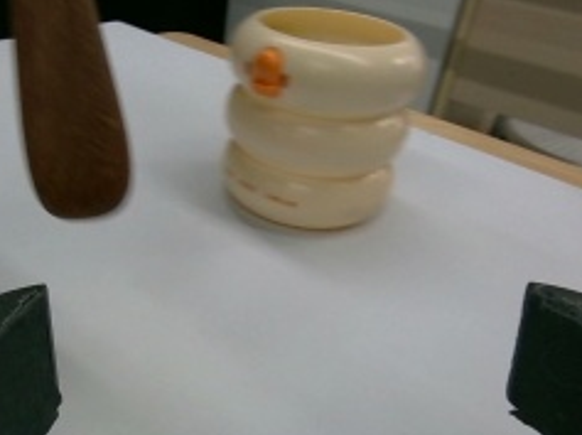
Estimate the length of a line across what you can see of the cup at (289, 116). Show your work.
Real size: about 9.5 cm
Edge pixels: (226, 114), (405, 121)
Size in pixels = sqrt((405 - 226)^2 + (121 - 114)^2) = 179 px
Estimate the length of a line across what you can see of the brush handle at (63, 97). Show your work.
Real size: about 2.6 cm
Edge pixels: (20, 103), (112, 91)
Size in pixels = sqrt((112 - 20)^2 + (103 - 91)^2) = 93 px
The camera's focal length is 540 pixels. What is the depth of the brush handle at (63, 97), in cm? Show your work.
Distance = focal length * real size / size in pixels = 540 * 2.6 / 93 = 15.1 cm
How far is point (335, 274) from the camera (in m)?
0.274
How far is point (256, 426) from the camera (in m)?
0.196
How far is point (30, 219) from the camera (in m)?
0.291
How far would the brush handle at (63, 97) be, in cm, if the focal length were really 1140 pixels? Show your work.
Distance = focal length * real size / size in pixels = 1140 * 2.6 / 93 = 31.9 cm
